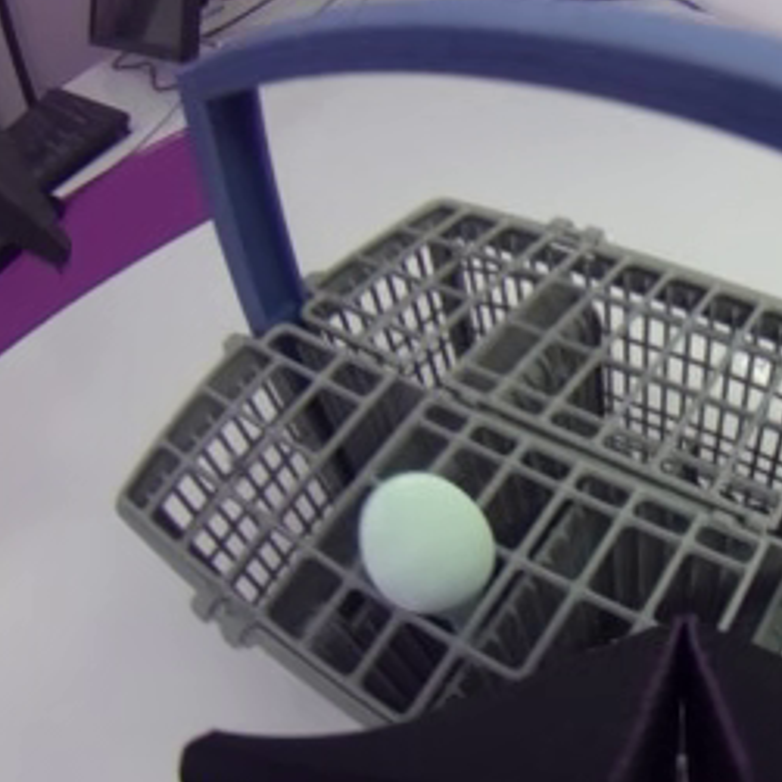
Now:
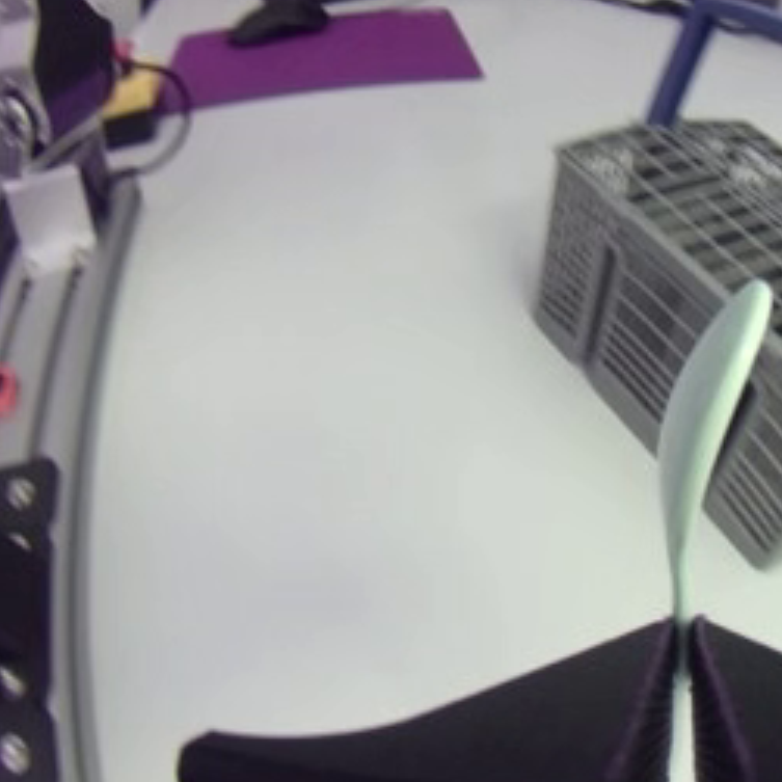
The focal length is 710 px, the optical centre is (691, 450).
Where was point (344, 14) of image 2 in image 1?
[77, 189]
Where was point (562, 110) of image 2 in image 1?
[324, 208]
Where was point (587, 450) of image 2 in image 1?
out of view
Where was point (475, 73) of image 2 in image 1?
hidden
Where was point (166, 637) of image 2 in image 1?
out of view
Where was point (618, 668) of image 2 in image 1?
on the gripper
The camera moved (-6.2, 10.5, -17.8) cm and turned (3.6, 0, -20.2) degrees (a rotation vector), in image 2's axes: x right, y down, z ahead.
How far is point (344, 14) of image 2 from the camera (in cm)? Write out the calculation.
Match in image 1: (77, 189)
Lens distortion: too large to triangulate
Depth by eye: about 67.6 cm
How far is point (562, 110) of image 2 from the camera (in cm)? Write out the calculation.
Match in image 1: (324, 208)
Lens distortion: too large to triangulate
Depth by eye: about 61.4 cm
